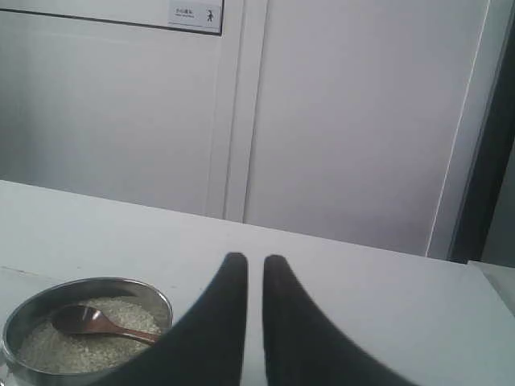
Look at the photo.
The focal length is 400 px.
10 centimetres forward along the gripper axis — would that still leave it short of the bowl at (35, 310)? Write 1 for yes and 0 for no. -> 1
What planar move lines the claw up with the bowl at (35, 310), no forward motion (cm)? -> 20.6 centimetres left; 17.9 centimetres down.
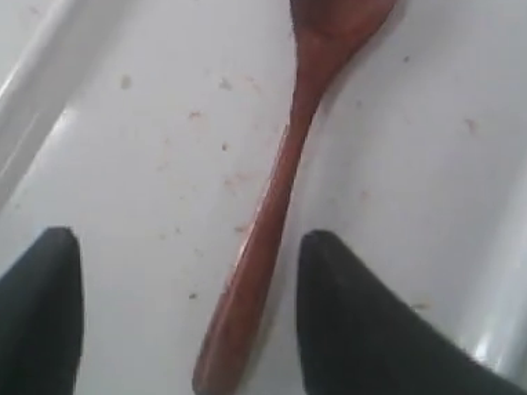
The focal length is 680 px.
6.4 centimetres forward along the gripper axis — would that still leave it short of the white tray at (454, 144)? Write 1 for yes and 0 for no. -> 1
